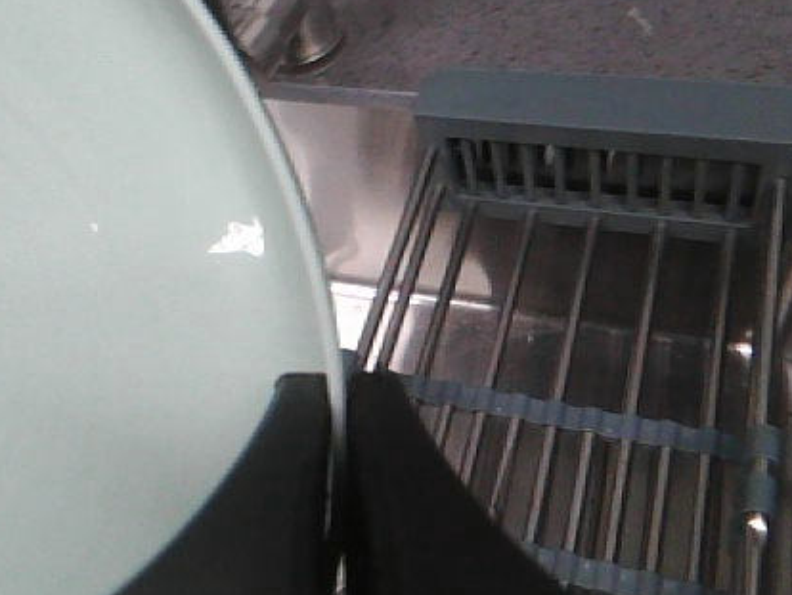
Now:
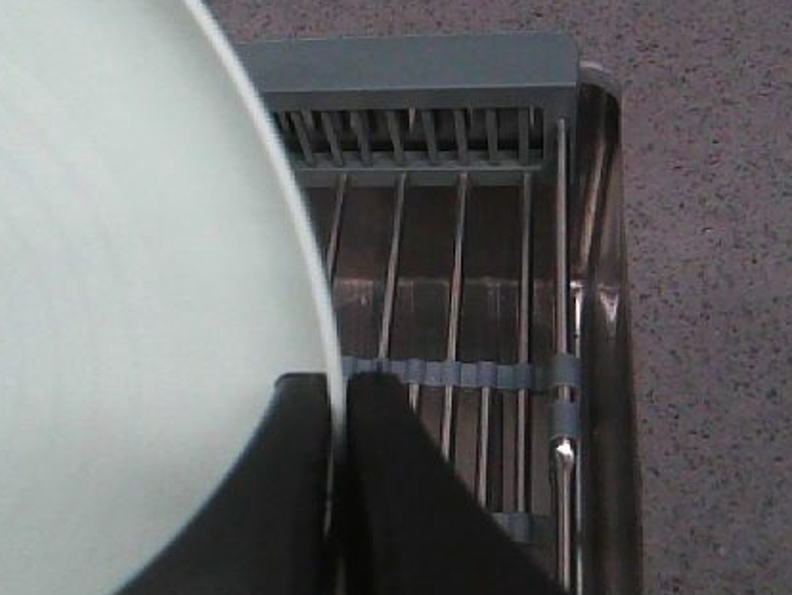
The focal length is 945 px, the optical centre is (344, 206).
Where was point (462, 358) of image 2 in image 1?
[642, 413]
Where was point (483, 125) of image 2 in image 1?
[690, 175]
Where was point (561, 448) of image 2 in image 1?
[753, 523]
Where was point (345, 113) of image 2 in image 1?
[542, 148]
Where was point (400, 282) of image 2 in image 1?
[582, 326]
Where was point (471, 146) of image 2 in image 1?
[675, 195]
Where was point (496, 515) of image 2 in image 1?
[665, 581]
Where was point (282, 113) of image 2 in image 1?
[479, 142]
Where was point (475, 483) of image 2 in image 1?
[643, 544]
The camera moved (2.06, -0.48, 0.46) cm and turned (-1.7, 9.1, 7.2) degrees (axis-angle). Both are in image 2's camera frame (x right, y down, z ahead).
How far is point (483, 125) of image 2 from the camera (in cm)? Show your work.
In image 1: (690, 175)
Lens distortion: small
Corrected for the turn = (690, 175) rotated by (1.7, -9.1, -7.2) degrees = (521, 117)
Shift in x = 521 - 483 = 38 px
Pixels from centre = 521 - 344 = 177 px
Depth = (focal length * move right - pixels from centre * move ahead) / shift = (945 * 2.06 - 177 * 0.46) / 38 = (1946.7 - 81.42) / 38 = 1865.28 / 38 = 49.1 cm
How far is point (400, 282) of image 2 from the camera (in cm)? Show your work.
In image 1: (582, 326)
Lens distortion: small
Corrected for the turn = (582, 326) rotated by (1.7, -9.1, -7.2) degrees = (438, 274)
Shift in x = 438 - 400 = 38 px
Pixels from centre = 438 - 344 = 94 px
Depth = (focal length * move right - pixels from centre * move ahead) / shift = (945 * 2.06 - 94 * 0.46) / 38 = (1946.7 - 43.24) / 38 = 1903.46 / 38 = 50.1 cm
